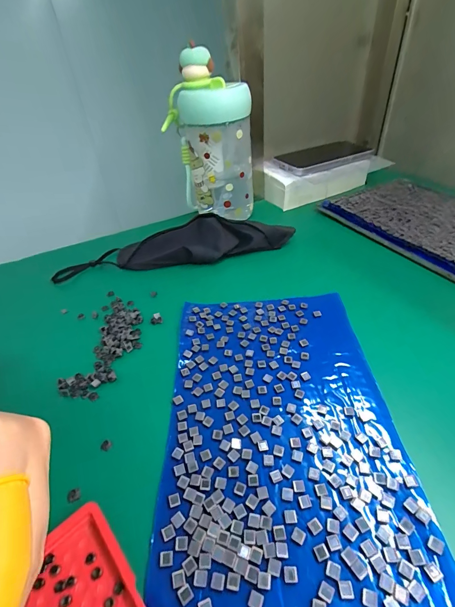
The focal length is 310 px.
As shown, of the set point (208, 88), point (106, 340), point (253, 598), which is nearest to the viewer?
point (253, 598)

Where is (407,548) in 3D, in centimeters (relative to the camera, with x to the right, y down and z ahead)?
(9.0, 12.2, 15.5)

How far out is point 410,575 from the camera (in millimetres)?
148

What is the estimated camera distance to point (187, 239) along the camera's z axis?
1.233 feet

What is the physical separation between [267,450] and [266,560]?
0.06m

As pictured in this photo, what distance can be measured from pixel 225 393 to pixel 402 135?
1.770 feet

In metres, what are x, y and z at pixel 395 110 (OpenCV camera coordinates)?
(0.274, -0.314, 0.507)

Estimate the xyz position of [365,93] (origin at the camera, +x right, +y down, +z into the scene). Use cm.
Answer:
(22.7, -34.4, 51.1)

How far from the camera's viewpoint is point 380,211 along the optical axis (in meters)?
0.41

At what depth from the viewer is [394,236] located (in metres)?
0.36

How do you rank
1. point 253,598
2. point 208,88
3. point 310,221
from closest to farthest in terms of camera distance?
point 253,598
point 208,88
point 310,221

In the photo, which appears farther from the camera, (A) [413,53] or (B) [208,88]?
(A) [413,53]

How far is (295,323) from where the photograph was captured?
28.2cm

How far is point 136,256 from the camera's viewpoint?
1.218ft

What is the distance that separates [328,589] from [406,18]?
64.5 cm

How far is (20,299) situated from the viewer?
0.37m

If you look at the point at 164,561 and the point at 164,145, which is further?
the point at 164,145

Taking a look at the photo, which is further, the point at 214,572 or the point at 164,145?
the point at 164,145

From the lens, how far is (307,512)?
0.559ft

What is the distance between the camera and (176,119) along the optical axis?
1.291ft

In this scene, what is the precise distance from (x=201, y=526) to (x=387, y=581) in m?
0.09

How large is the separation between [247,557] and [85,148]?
20.98 inches

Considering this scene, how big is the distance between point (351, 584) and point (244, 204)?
400 mm
